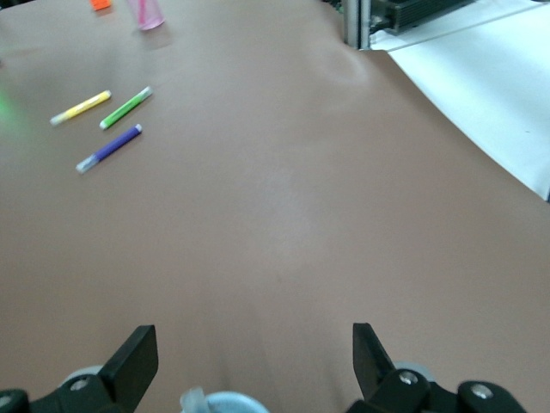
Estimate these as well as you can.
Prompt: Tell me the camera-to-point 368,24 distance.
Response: I'd say 62.8 centimetres.

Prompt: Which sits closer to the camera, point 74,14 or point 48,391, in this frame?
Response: Point 48,391 is nearer the lens.

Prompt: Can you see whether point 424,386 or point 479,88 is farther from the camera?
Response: It's point 479,88.

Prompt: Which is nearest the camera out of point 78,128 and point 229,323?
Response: Looks like point 229,323.

